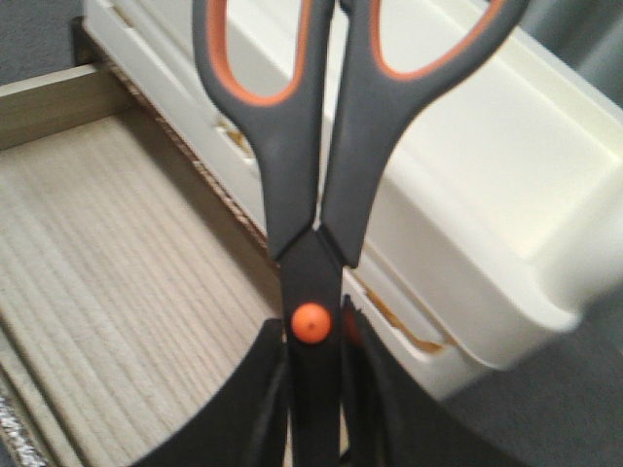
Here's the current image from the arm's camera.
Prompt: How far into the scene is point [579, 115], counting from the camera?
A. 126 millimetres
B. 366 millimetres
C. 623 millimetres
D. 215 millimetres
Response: B. 366 millimetres

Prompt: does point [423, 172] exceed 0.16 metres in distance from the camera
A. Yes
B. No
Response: A. Yes

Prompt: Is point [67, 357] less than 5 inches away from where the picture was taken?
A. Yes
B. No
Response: B. No

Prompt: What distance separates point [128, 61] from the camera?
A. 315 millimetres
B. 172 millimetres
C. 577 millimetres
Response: A. 315 millimetres

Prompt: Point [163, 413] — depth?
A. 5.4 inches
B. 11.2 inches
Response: B. 11.2 inches

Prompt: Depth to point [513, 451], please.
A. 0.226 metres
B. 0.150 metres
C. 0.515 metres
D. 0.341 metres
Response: D. 0.341 metres

